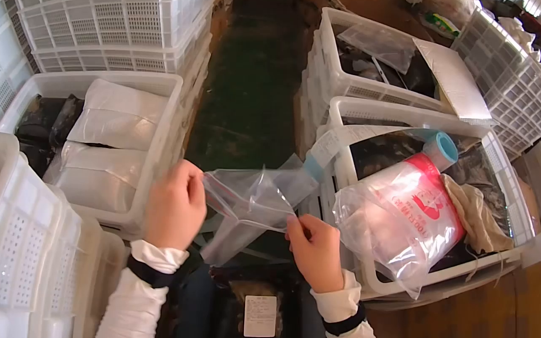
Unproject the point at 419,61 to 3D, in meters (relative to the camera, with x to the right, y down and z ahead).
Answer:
(0.464, -0.343, 0.664)

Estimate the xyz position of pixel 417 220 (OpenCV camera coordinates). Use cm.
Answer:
(22.8, 7.8, 35.1)

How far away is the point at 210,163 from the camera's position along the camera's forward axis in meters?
0.995

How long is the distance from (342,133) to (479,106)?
607 mm

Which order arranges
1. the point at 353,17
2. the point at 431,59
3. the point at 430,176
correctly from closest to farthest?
the point at 430,176
the point at 431,59
the point at 353,17

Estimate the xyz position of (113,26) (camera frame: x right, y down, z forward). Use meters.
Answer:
(-0.408, -0.375, 0.506)

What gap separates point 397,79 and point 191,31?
60.8 cm

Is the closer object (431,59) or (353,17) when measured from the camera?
(431,59)

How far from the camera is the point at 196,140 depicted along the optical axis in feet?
3.503

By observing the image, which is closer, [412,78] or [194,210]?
[194,210]

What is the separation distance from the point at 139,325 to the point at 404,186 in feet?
1.490

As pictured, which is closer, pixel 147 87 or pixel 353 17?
pixel 147 87

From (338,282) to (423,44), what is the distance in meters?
0.779

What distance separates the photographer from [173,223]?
0.269 m

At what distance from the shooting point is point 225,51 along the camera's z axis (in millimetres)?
1443

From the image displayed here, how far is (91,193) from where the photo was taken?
46.0cm

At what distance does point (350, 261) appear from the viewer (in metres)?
0.409

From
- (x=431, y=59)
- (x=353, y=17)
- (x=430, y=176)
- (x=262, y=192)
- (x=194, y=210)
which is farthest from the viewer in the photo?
(x=353, y=17)

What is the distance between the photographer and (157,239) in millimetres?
271

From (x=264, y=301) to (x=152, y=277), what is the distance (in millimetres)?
186

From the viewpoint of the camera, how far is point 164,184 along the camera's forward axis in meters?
0.271

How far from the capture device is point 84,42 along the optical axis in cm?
52.7

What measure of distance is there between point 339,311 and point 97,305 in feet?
1.157
